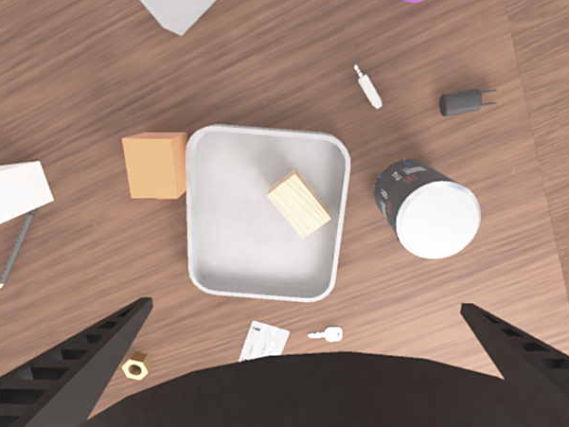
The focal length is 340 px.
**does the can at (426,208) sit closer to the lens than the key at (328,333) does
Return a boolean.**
true

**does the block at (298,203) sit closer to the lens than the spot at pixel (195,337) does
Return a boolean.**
true

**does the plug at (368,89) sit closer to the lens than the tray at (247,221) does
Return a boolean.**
true

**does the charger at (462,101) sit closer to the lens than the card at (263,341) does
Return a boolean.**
true

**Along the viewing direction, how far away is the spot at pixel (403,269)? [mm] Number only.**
439

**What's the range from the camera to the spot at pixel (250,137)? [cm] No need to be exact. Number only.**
39

